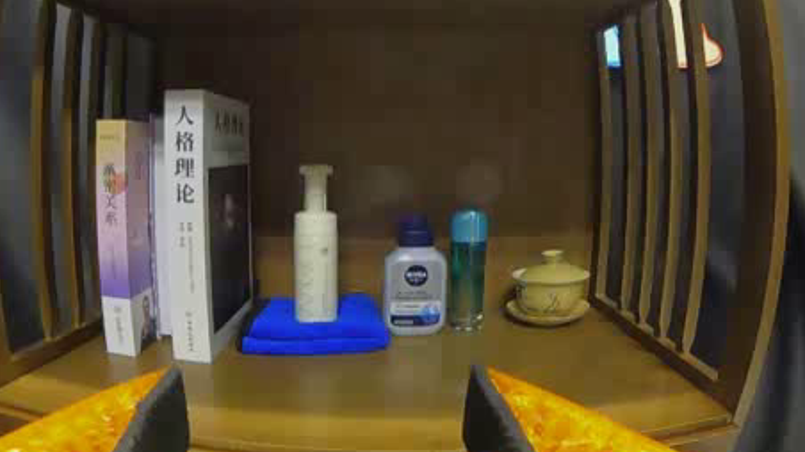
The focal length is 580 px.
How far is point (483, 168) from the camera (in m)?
0.67
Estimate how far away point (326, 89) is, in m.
0.69
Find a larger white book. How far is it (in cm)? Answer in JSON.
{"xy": [205, 120], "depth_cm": 48.8}
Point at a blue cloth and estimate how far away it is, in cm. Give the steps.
Position in the image: (355, 333)
Opposite edges: (248, 329), (382, 320)
Apparent size = √((382 - 248)² + (329 - 320)²) = 134 px
True size ≈ 12.4 cm
Distance from the camera = focal length · true size / apparent size = 580 · 12.4 / 134 = 53.7 cm
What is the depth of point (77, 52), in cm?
50.4
